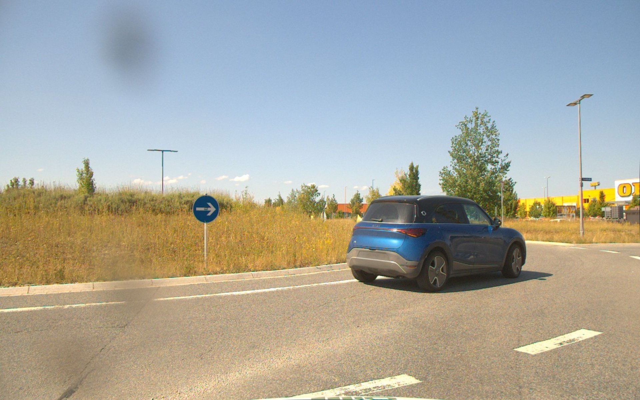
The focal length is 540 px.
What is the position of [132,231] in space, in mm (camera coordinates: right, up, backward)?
(-5188, -900, -14468)

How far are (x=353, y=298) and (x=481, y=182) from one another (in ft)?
140

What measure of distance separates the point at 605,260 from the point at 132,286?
40.4 feet

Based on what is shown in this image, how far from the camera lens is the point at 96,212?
15.5m

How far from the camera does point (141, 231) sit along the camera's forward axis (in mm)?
13202

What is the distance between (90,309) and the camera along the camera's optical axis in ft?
25.1

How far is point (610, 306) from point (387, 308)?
128 inches

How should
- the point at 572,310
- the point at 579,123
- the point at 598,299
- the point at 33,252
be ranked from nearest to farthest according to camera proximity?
the point at 572,310 → the point at 598,299 → the point at 33,252 → the point at 579,123

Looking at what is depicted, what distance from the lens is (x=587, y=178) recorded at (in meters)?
27.6

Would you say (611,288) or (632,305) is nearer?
(632,305)

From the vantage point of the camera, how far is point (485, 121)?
51700 mm

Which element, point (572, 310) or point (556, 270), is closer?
point (572, 310)

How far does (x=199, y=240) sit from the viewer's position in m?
14.2

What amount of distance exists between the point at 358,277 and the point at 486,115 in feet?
145

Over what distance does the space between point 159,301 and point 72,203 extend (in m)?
9.77

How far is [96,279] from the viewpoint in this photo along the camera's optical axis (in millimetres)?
10083

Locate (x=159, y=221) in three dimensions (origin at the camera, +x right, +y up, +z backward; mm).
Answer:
(-4699, -671, -15257)

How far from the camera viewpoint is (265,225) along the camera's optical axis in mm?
17724

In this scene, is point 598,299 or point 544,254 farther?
point 544,254

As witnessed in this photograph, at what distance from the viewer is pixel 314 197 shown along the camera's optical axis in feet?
250

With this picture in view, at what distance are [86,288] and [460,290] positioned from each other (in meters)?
6.48

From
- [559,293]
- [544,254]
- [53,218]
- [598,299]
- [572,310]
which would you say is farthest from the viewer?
[544,254]

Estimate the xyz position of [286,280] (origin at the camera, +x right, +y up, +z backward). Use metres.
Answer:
(-0.76, -1.56, -10.52)
